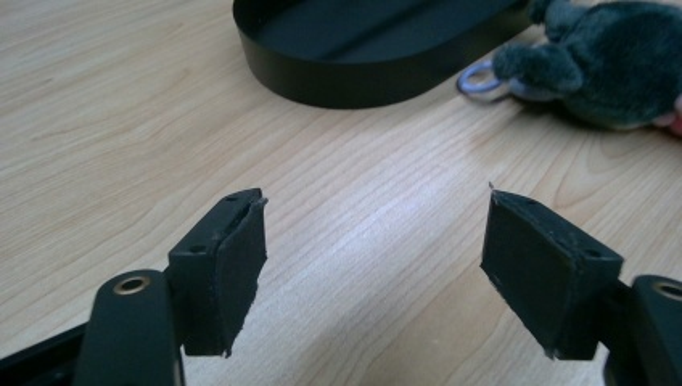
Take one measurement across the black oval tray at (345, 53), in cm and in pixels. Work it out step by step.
Real size ≈ 14.8 cm
Edges: (245, 53), (483, 53)
Apparent size = 483 − 245 = 238 px
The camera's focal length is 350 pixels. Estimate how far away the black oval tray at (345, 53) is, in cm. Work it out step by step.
Depth = focal length × real size / apparent size = 350 × 14.8 / 238 = 21.8 cm
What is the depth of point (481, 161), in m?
0.175
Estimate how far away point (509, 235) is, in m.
0.086
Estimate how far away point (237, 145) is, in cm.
18.8
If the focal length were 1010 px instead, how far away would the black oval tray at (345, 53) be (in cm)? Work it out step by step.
Depth = focal length × real size / apparent size = 1010 × 14.8 / 238 = 62.8 cm
